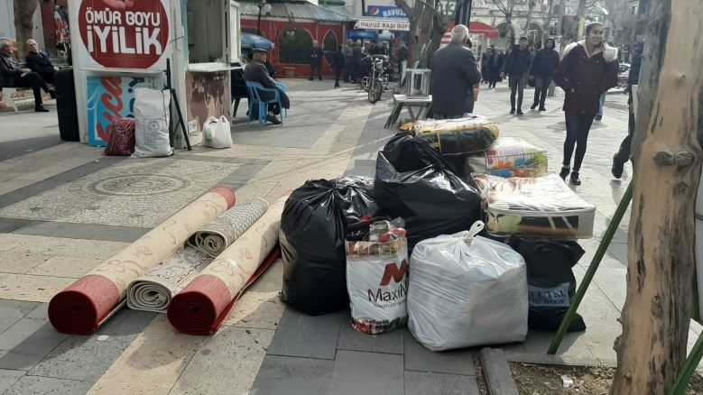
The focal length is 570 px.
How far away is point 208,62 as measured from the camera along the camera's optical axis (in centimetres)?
1050

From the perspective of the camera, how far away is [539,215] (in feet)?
10.4

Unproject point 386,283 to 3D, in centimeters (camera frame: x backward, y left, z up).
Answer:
(-314, -19, -47)

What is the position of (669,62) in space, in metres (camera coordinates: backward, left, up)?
(-2.00, -1.11, 0.47)

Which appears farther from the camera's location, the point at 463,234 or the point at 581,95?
the point at 581,95

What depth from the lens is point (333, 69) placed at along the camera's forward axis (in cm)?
2798

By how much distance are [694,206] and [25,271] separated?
4002 millimetres

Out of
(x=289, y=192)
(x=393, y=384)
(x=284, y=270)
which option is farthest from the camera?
(x=289, y=192)

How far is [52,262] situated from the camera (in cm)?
411

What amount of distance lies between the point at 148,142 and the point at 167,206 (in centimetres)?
257

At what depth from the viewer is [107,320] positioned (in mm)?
3348

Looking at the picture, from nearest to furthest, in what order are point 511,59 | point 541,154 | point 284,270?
point 284,270, point 541,154, point 511,59

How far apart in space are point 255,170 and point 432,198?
4294mm

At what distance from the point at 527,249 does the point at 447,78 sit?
4797 mm

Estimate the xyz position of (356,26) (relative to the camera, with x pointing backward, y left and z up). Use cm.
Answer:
(-2850, -27, 853)

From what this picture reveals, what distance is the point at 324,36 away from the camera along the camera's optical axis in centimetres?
2848

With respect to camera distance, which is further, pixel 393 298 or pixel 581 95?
pixel 581 95

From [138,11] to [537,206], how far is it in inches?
266

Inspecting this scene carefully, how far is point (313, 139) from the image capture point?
9.96 meters

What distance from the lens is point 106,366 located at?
2.88m

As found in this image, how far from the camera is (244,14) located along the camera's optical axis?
27688 mm

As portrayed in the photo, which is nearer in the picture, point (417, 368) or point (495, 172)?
point (417, 368)

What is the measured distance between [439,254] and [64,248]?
3.04 m
